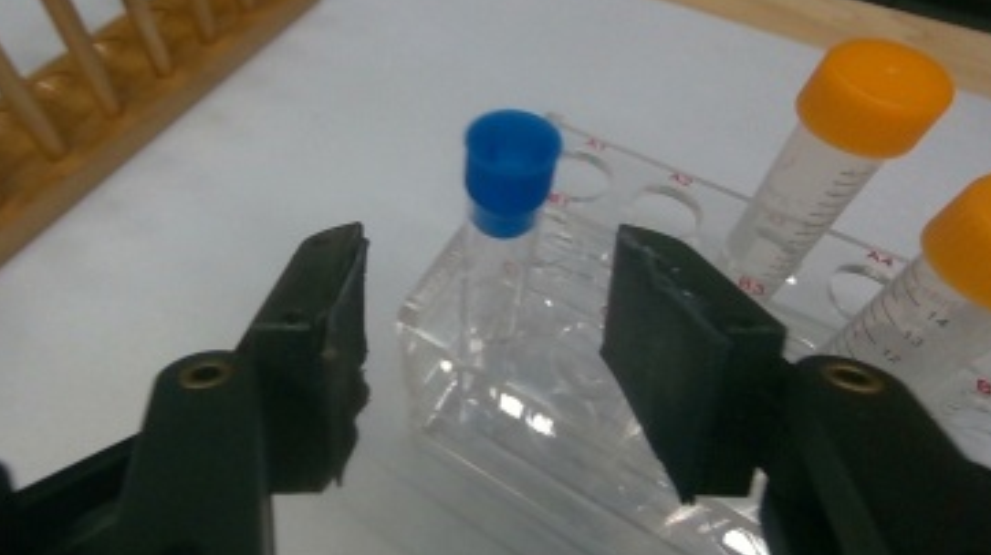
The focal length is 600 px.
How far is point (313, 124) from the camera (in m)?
0.27
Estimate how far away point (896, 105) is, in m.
0.10
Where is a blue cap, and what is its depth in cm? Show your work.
Pixel: (513, 138)
Edge pixels: (513, 110), (513, 236)
Size in the image = 236 - 110 = 126 px
Actual size ~ 2.2 cm
Depth = focal length * actual size / size in the image = 600 * 2.2 / 126 = 10.5 cm
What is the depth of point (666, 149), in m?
0.26
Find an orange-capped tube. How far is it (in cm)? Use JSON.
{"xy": [874, 97], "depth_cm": 10.0}
